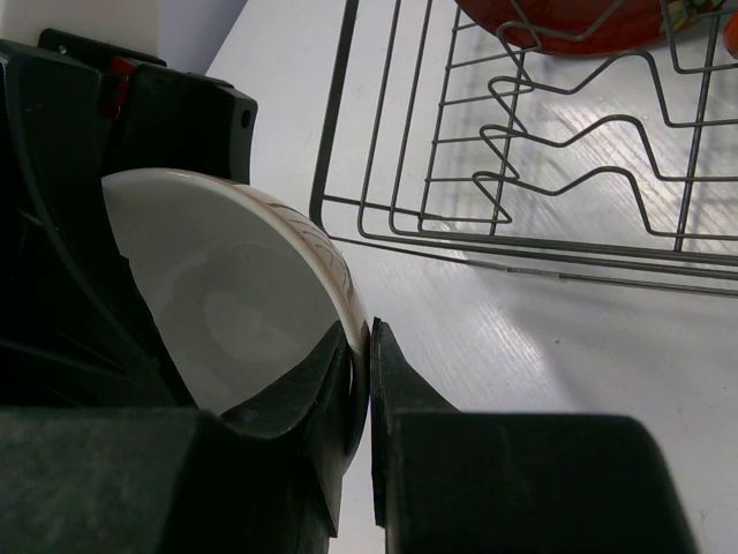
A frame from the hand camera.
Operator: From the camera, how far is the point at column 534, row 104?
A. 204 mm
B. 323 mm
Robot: B.
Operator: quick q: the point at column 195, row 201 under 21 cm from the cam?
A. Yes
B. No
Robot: A.
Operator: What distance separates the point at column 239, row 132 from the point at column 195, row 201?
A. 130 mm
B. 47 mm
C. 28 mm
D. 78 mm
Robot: B.
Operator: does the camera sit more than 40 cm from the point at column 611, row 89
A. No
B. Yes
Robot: A.
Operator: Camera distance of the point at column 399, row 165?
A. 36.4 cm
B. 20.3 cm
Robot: A.
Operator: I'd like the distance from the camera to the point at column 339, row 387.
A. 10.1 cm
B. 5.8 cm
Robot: A.
